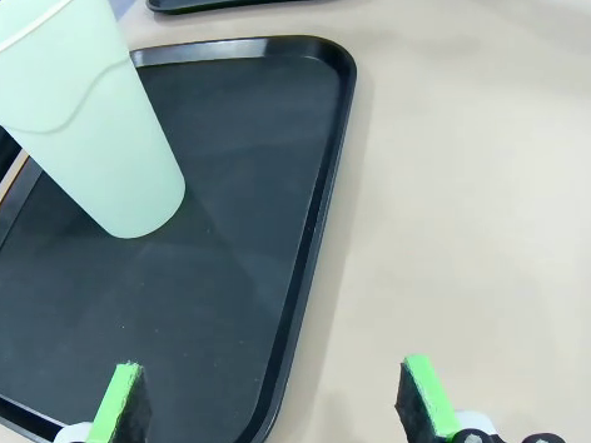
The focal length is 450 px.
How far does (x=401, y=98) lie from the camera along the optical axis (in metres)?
0.315

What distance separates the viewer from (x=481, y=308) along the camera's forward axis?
0.216m

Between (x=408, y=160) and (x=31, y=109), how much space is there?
21.6 cm

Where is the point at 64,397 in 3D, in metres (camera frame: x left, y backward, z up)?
(0.130, -0.220, -0.099)

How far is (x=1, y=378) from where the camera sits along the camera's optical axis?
232 mm

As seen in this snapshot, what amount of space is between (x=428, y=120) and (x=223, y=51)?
191 mm

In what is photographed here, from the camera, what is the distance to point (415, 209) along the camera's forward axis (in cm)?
25.8

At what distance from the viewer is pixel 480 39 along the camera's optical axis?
34.6cm

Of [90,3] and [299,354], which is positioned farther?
[299,354]

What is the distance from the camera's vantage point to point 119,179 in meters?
0.237

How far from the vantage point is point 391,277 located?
0.772ft

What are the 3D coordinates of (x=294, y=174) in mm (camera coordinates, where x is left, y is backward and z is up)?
(0, -284, 30)

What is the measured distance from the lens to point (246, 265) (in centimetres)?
25.2

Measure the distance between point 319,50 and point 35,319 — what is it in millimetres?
292

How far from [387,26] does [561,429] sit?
33.8 cm

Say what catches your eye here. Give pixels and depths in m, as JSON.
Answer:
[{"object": "tumbler", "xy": [74, 112], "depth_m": 0.191}]

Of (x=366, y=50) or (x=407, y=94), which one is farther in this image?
(x=366, y=50)

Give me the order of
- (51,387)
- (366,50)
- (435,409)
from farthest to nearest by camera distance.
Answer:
(366,50) → (51,387) → (435,409)
